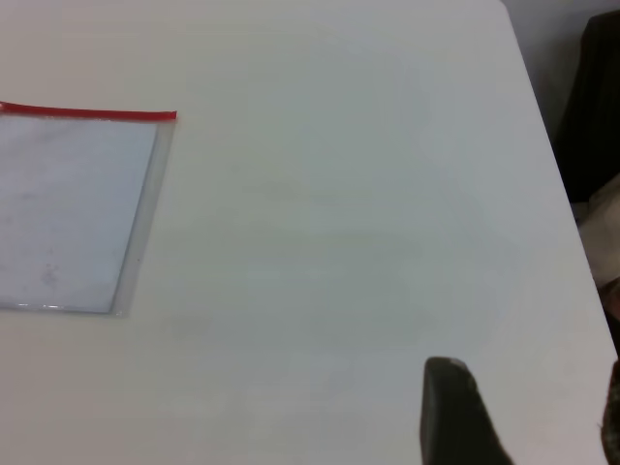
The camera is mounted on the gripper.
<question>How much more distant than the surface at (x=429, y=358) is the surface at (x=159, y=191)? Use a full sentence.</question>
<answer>The additional distance from the camera to the surface at (x=159, y=191), beyond the surface at (x=429, y=358), is 8.8 cm.</answer>
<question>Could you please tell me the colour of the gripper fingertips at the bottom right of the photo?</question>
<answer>The gripper fingertips are black.</answer>
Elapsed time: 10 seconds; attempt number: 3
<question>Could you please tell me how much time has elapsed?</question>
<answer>The elapsed time is 10 seconds.</answer>
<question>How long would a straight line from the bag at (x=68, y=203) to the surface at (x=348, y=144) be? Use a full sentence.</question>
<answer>The bag at (x=68, y=203) and the surface at (x=348, y=144) sit about 28.1 cm from each other.</answer>
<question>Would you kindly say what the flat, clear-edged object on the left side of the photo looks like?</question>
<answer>It looks like a flat plastic pouch or bag.</answer>
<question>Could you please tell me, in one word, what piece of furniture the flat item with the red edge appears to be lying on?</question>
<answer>Table</answer>
